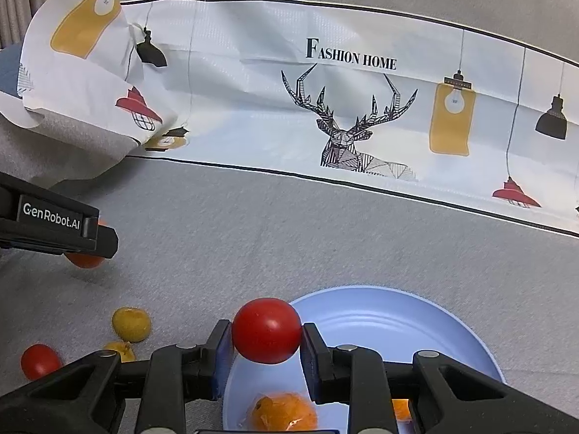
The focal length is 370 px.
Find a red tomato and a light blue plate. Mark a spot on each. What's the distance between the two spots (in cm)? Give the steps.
Red tomato: at (266, 330), depth ≈ 12.7 cm
Light blue plate: at (419, 323), depth ≈ 26.6 cm
Gap across the image ≈ 12.3 cm
Depth gap = 26.6 - 12.7 = 13.9 cm
Total distance = √(gap across the image² + depth gap²) = √(12.3² + 13.9²) = 18.6 cm
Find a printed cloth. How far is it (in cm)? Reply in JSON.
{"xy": [370, 111], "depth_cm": 47.9}
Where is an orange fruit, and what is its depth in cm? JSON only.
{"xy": [285, 412], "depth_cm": 19.5}
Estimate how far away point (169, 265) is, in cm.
31.3
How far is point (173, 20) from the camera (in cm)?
43.9
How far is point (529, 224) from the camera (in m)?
0.375
